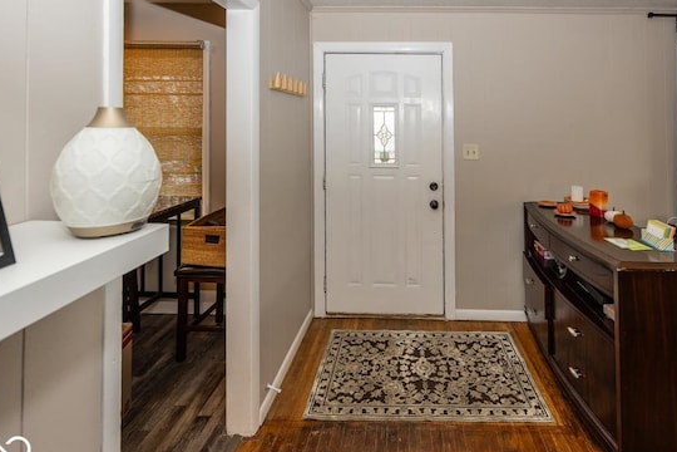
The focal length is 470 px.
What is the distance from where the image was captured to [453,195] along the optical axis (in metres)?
3.62

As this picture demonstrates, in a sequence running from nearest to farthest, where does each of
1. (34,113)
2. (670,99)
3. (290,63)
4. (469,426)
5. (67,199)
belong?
1. (67,199)
2. (34,113)
3. (469,426)
4. (290,63)
5. (670,99)

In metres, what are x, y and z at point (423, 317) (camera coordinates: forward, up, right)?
(3.73, -0.73, 0.68)

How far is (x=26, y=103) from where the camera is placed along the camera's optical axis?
900 millimetres

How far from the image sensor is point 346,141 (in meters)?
3.69

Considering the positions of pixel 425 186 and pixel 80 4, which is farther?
pixel 425 186

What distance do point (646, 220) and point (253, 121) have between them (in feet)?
10.1

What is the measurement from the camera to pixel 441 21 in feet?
11.6

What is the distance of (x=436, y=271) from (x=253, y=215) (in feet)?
6.61

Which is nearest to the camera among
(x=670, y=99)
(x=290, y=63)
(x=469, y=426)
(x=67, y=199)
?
(x=67, y=199)

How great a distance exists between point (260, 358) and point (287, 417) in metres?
0.34

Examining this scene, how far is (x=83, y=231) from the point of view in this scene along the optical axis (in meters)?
0.79

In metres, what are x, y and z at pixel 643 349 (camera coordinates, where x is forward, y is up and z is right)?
(1.70, -0.45, 1.12)

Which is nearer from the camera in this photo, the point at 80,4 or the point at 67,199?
the point at 67,199

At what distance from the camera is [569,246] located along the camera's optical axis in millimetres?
2242

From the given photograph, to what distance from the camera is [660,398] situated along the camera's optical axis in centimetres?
170

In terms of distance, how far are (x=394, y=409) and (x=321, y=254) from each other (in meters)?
1.62

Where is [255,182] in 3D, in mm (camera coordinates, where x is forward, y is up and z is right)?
(2132, 196, -379)

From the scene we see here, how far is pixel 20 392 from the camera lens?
900 millimetres

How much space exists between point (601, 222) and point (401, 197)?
1.46m

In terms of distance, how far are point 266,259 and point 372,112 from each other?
1.80m

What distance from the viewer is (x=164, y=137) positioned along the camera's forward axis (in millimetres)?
3609

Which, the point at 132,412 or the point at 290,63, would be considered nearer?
the point at 132,412
